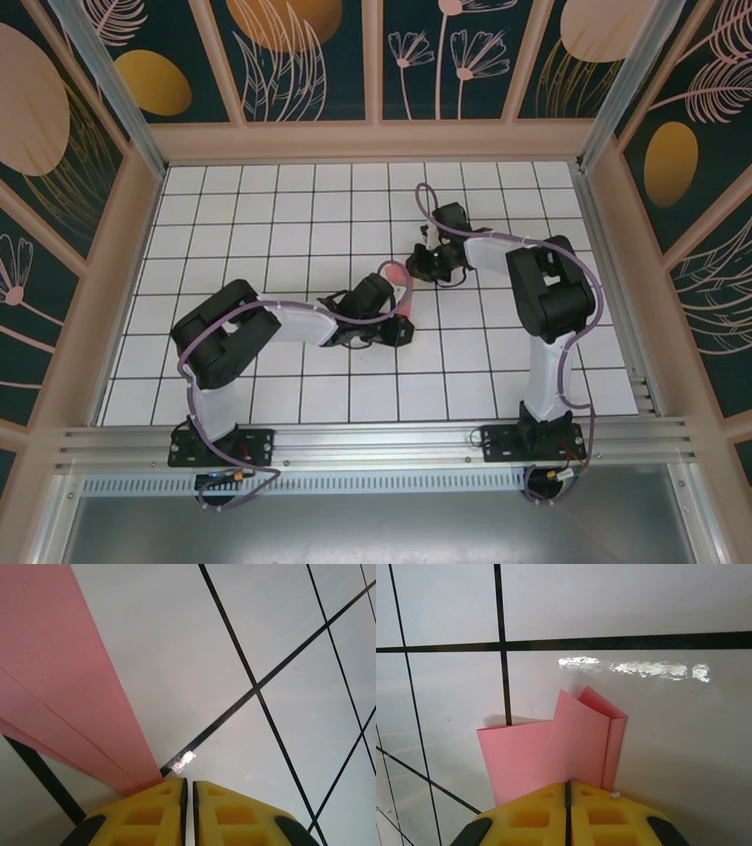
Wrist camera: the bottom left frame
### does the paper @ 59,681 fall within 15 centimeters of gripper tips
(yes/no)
Yes.

